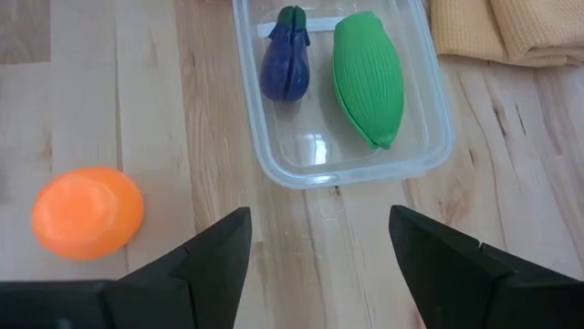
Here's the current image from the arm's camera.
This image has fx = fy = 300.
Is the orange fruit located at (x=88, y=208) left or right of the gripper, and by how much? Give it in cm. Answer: For the fingers to line up with the orange fruit located at (x=88, y=208), the hand should shift 11.7 cm to the left.
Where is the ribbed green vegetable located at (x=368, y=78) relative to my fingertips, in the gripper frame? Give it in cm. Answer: The hand-frame displacement from the fingertips to the ribbed green vegetable located at (x=368, y=78) is 3.7 cm to the right, 4.2 cm up and 10.3 cm forward.
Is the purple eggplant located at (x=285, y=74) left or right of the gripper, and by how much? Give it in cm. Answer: For the fingers to line up with the purple eggplant located at (x=285, y=74), the hand should shift 1.6 cm to the left.
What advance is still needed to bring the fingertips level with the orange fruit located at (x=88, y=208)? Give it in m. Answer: The axial distance from the jaws to the orange fruit located at (x=88, y=208) is 0.039 m.
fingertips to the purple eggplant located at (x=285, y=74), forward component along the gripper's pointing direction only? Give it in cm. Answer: Projected onto the approach axis, the distance from the fingertips to the purple eggplant located at (x=285, y=74) comes to 10.5 cm.
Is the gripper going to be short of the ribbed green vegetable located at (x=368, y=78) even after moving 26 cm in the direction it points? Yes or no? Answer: No.
